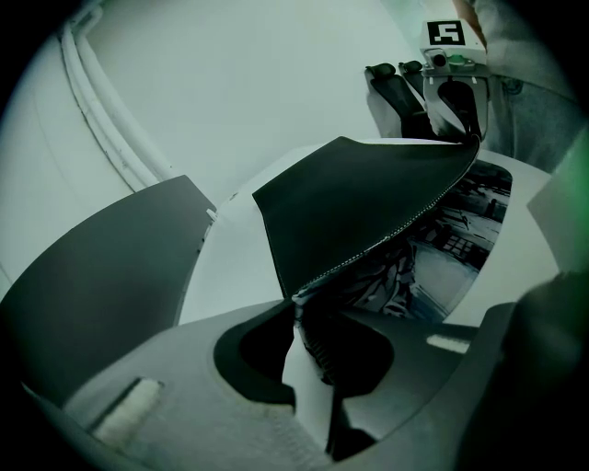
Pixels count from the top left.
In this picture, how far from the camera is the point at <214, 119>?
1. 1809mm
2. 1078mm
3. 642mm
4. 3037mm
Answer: 3
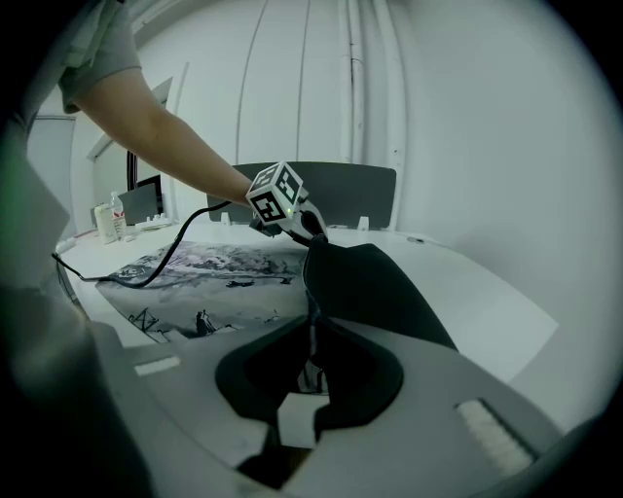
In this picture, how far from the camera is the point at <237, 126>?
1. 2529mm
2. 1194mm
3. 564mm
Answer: 3
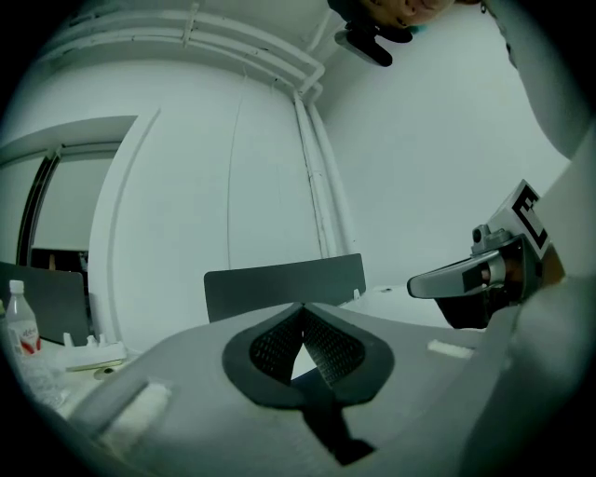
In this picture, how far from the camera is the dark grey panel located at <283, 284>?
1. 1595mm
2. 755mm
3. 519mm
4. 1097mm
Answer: 3
